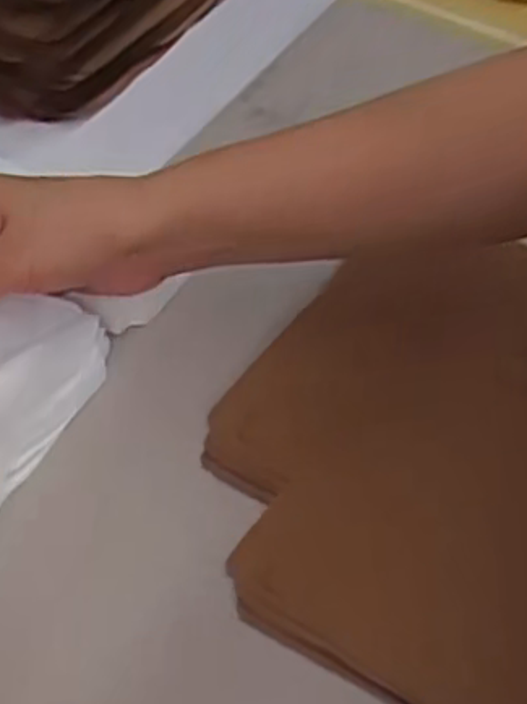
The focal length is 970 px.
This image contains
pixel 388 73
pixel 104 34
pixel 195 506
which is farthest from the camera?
pixel 388 73

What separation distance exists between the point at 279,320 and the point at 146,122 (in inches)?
7.25

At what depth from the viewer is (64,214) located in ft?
1.39

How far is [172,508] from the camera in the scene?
0.44 metres

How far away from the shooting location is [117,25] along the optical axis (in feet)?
1.89

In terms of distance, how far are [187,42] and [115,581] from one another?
376 millimetres

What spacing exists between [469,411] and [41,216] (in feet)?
0.71

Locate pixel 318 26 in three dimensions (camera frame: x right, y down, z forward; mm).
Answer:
(34, -207, 651)

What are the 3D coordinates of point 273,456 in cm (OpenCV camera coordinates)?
(0.4, 4.9, 44.9)

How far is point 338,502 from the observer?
1.438 ft

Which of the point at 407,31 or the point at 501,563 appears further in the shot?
the point at 407,31

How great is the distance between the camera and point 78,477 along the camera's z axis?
0.44 m

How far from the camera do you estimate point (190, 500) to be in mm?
442

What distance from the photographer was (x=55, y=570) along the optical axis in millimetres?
413

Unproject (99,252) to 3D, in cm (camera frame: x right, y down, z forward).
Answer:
(-7.1, -4.2, 42.2)

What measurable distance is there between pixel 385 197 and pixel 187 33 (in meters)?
0.28

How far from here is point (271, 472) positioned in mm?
445

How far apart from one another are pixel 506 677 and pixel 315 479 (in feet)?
0.38

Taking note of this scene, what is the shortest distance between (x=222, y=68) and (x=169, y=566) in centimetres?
36.4

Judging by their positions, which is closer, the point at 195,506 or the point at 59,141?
the point at 195,506

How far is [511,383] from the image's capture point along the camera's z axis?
47.4cm

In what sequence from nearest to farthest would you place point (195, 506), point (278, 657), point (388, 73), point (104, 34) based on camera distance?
point (278, 657) → point (195, 506) → point (104, 34) → point (388, 73)

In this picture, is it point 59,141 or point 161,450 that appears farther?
point 59,141
